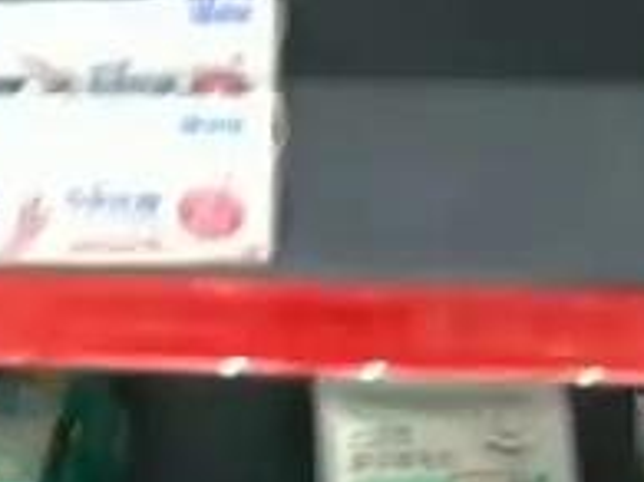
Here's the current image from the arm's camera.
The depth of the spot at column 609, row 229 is 45.1 centimeters.
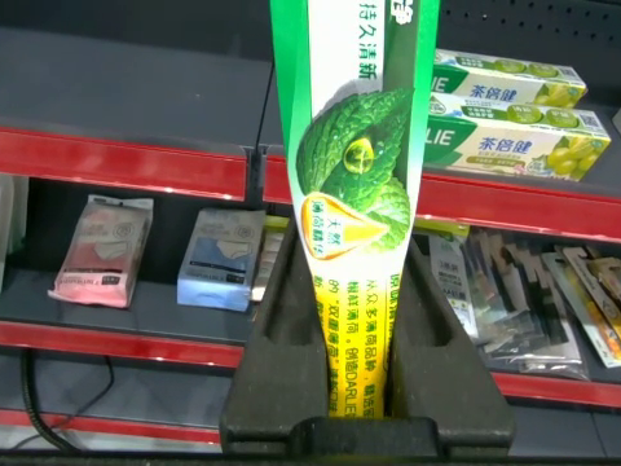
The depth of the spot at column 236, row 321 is 70.4 centimeters.
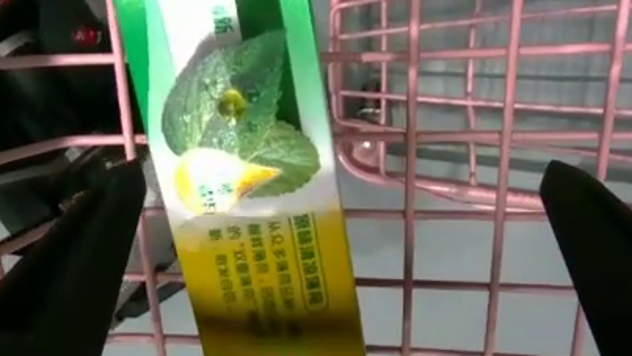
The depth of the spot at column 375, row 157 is 66.4 centimeters.
